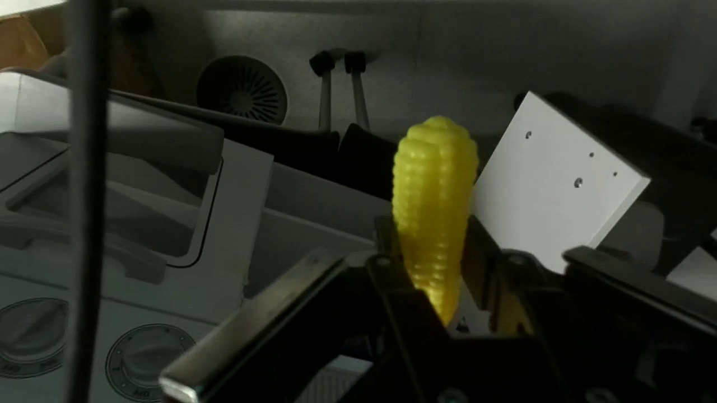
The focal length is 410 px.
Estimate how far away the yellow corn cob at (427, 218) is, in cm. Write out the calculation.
Real size ~ 2.8 cm
Opposite edges: (392, 214), (467, 224)
Size in the image = sqrt((467 - 392)**2 + (224 - 214)**2) = 76 px
Depth = focal length * real size / size in the image = 410 * 2.8 / 76 = 15.1 cm
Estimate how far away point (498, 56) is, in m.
1.005
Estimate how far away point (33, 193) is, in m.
0.329
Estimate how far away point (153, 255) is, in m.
0.342
